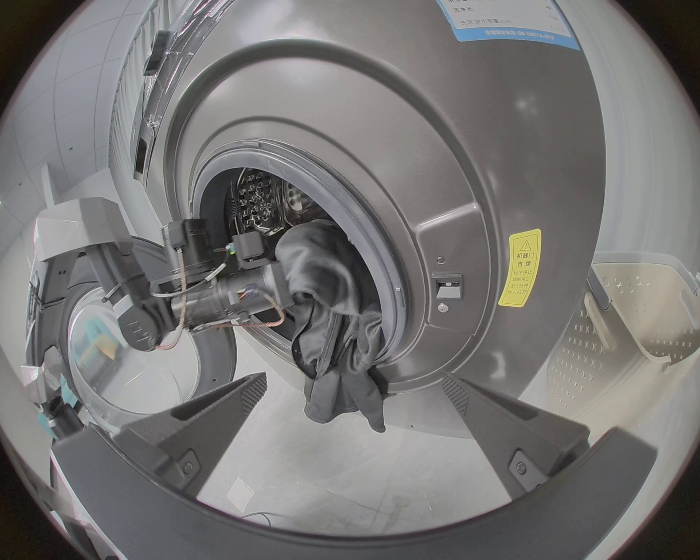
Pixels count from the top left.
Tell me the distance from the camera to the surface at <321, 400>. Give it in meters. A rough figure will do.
roughly 0.25 m

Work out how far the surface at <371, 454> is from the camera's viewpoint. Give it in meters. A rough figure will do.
roughly 0.37 m

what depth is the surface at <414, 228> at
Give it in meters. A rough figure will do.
roughly 0.11 m

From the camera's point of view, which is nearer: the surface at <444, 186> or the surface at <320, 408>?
the surface at <444, 186>

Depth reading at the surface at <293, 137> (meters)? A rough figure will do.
roughly 0.11 m

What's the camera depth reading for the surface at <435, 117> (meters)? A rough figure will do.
roughly 0.07 m

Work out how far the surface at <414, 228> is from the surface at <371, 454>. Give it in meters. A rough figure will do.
roughly 0.54 m

